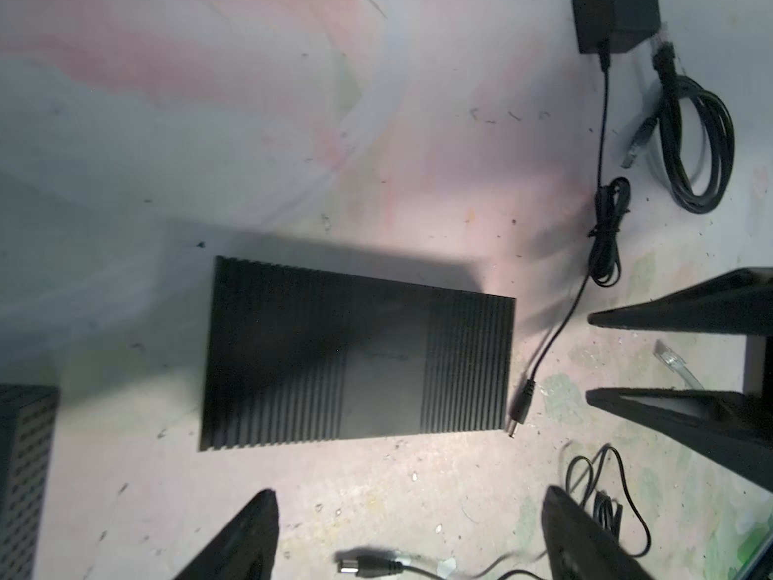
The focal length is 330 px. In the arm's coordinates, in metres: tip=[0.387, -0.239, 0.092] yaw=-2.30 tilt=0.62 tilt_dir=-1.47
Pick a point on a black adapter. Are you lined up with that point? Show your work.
Black adapter: pixel (616, 11)
Spot straight below the gripper: (349, 436)
Gap right in the picture ~ 0.164 m
Gap up in the picture ~ 0.217 m
Picture right, in the arm's axes = (cos(yaw), sin(yaw)) = (cos(-2.30), sin(-2.30)) = (-0.666, -0.746)
Picture up, in the arm's axes = (-sin(yaw), cos(yaw)) = (0.746, -0.666)
Move = gap right * picture right + gap up * picture up = 0.164 * (-0.666, -0.746) + 0.217 * (0.746, -0.666) = (0.053, -0.267) m
Target = tip + move = (0.387, -0.239) + (0.053, -0.267) = (0.440, -0.506) m
Length of the move = sqrt(0.053**2 + (-0.267)**2) = 0.272 m
Lined up (within 0.02 m)? 0.272 >= 0.02, so no
